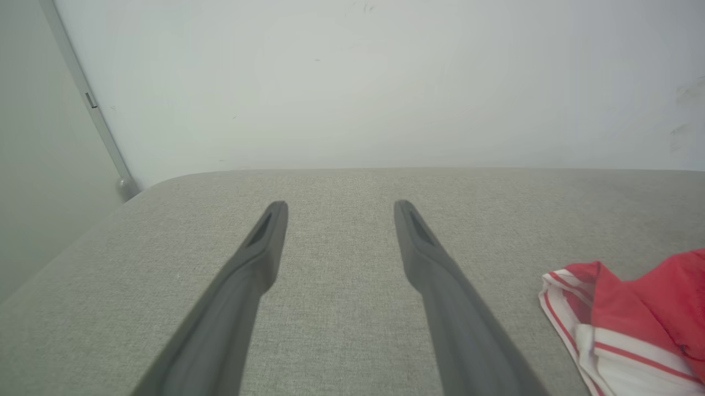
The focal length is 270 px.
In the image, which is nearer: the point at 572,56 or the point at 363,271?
the point at 363,271

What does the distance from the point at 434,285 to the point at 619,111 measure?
801mm

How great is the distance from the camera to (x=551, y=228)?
30.0 cm

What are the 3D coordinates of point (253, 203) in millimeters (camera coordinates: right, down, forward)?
(-138, 20, 376)

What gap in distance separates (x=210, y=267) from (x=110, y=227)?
0.21 metres

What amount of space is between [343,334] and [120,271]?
24.7 cm

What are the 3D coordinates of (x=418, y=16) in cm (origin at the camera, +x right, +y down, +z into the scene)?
(13.0, -33.7, 51.8)

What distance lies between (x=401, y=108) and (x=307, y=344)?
1.734ft

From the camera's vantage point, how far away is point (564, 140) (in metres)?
0.62

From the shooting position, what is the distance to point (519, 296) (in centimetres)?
22.7

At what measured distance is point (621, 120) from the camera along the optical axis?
59.0 cm

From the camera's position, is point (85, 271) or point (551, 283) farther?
point (85, 271)

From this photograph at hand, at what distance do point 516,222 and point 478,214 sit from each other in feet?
0.14

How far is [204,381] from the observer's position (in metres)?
0.05

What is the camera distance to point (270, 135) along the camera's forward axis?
66.5 cm

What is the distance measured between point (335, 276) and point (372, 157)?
0.46 metres

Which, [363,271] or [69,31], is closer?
[363,271]

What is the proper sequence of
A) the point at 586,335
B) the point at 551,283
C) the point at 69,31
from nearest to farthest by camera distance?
the point at 586,335, the point at 551,283, the point at 69,31

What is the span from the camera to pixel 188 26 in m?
0.55

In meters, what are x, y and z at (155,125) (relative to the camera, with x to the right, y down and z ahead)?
(-0.500, -0.161, 0.672)

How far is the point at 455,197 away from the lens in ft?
1.20

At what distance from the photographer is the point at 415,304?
8.84 inches

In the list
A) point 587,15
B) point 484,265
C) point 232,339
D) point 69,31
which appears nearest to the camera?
point 232,339
